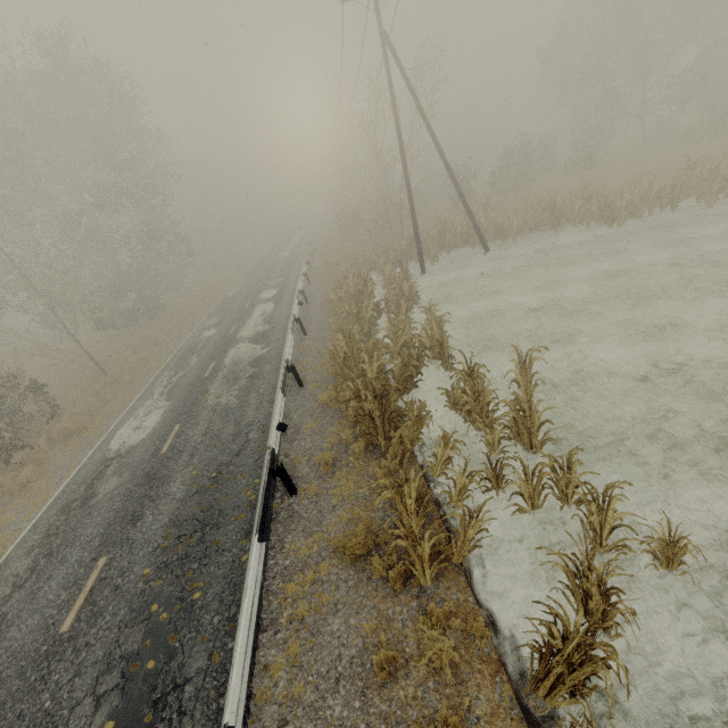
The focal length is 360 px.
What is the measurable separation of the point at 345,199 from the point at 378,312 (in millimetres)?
31462

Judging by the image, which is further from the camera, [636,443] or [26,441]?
[26,441]

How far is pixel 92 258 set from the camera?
3244 cm

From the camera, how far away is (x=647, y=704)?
4.34 m

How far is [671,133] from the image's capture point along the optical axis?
28344mm

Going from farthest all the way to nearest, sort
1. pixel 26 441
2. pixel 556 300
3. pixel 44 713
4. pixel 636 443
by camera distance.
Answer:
1. pixel 26 441
2. pixel 556 300
3. pixel 636 443
4. pixel 44 713

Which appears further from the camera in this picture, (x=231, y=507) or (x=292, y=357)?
(x=292, y=357)

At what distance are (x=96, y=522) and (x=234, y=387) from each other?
5937 mm

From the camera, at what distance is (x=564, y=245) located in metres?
18.0

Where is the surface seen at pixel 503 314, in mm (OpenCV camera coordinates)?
(5368, -1906, 14023)

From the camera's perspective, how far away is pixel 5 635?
7113 millimetres

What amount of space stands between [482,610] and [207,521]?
5943mm

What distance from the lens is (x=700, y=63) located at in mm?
25484

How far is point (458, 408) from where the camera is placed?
927cm

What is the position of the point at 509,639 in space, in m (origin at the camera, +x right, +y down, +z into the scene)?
(2.04, 3.87, 5.11)

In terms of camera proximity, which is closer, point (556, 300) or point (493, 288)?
point (556, 300)

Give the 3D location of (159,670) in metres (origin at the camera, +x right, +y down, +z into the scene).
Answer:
(-3.17, 4.76, 5.65)

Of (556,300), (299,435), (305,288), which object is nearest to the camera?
(299,435)

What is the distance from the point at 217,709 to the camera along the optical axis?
16.5ft

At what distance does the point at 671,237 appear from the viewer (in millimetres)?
14992
